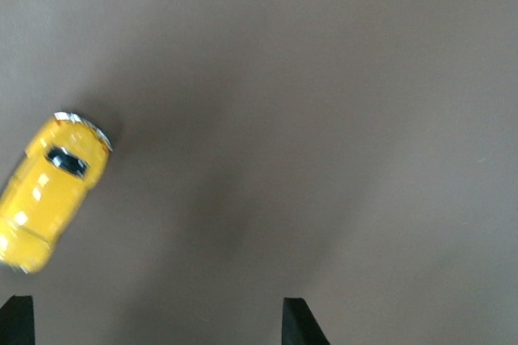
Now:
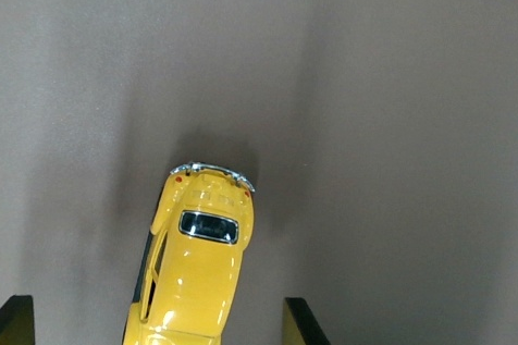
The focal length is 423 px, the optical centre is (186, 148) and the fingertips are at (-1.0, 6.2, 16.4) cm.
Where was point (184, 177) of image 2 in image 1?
[62, 123]
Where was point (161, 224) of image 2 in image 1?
[35, 150]
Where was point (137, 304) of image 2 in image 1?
out of view
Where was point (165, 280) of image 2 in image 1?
[24, 190]
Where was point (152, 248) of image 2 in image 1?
[23, 165]
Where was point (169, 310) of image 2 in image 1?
[20, 212]
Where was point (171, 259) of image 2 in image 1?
[33, 177]
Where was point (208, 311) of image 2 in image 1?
[47, 222]
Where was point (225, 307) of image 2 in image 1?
[61, 223]
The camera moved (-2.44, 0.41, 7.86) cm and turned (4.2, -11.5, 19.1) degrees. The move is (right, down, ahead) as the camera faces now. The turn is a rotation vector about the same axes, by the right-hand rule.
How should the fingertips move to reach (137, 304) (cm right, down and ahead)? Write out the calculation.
Same point in image 1: out of view, so can't triangulate
Depth ≈ 20.2 cm
Right of the camera = (x - centre x) * depth / focal length = (137 - 186) * 20.2 / 423 = -2.3 cm
Down from the camera = (y - centre y) * depth / focal length = (304 - 148) * 20.2 / 423 = 7.4 cm
Offset = (right, down, depth) - fingertips = (-2.3, 7.4, 20.2) - (-1.0, 6.2, 16.4) = (-1.3, 1.2, 3.8) cm
If I closed now, would that point be between the fingertips? no
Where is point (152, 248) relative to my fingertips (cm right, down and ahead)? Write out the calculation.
Same point in image 1: (23, 165)
Lens distortion: small, but there's too little parallax to triangulate reliably
Depth ≈ 19.7 cm
Right of the camera = (x - centre x) * depth / focal length = (152 - 186) * 19.7 / 423 = -1.6 cm
Down from the camera = (y - centre y) * depth / focal length = (248 - 148) * 19.7 / 423 = 4.7 cm
Offset = (right, down, depth) - fingertips = (-1.6, 4.7, 19.7) - (-1.0, 6.2, 16.4) = (-0.6, -1.5, 3.3) cm
If I closed now, would that point be between the fingertips? no
